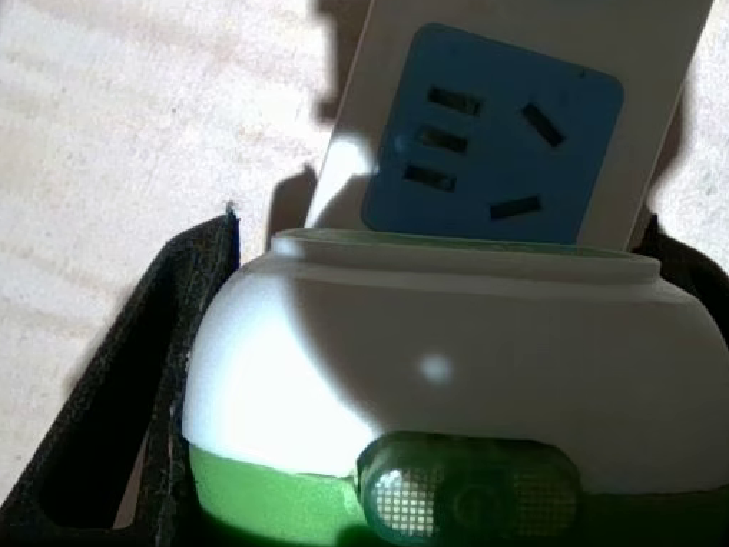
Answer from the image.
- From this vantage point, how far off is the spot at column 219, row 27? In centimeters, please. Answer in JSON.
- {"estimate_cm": 18.1}
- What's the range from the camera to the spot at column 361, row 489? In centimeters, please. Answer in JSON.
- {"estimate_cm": 7.7}
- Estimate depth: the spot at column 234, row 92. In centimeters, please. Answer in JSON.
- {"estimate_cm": 18.2}
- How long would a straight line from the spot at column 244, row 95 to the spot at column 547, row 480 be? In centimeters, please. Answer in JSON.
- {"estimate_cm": 12.4}
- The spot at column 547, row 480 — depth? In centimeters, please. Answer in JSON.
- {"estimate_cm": 7.7}
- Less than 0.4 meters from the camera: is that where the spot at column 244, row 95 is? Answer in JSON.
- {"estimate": true}
